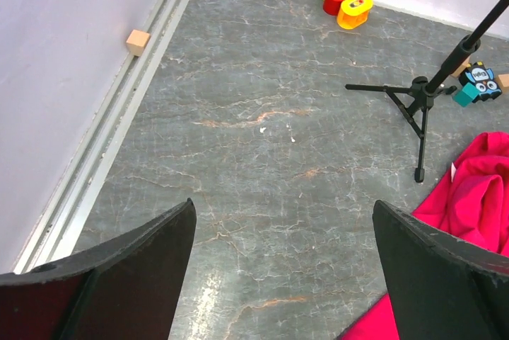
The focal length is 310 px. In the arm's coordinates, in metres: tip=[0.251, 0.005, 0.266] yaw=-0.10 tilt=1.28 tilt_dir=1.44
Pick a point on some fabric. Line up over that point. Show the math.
Fabric: pixel (482, 205)
Going straight down, the gripper lands at: (263, 263)
Error right in the image ≈ 0.291 m
Error up in the image ≈ 0.070 m
Image right, in the arm's axes = (cos(yaw), sin(yaw)) = (cos(-0.10), sin(-0.10)) = (0.995, -0.100)
Image up, in the arm's axes = (-sin(yaw), cos(yaw)) = (0.100, 0.995)
Move = error right × image right + error up × image up = 0.291 × (0.995, -0.100) + 0.070 × (0.100, 0.995) = (0.297, 0.041) m
Goal = tip + move = (0.251, 0.005) + (0.297, 0.041) = (0.548, 0.046) m
Length of the move = √(0.297² + 0.041²) = 0.300 m
Lined up already (within 0.02 m)? 0.300 ≥ 0.02, so no
